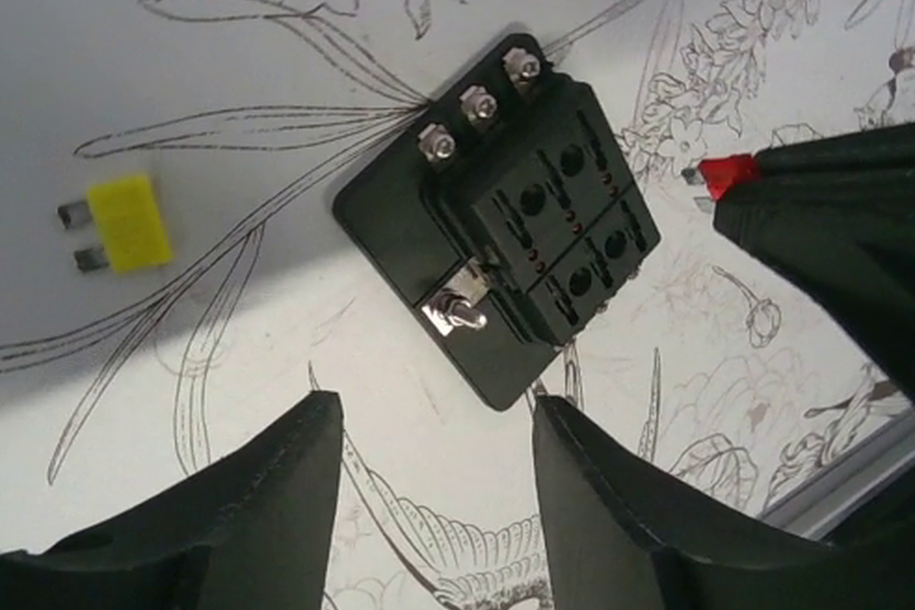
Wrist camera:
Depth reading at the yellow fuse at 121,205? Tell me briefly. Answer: About 15 cm from the camera.
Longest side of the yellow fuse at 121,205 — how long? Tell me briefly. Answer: Looks like 2 cm.
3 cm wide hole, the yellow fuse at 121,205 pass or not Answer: Yes
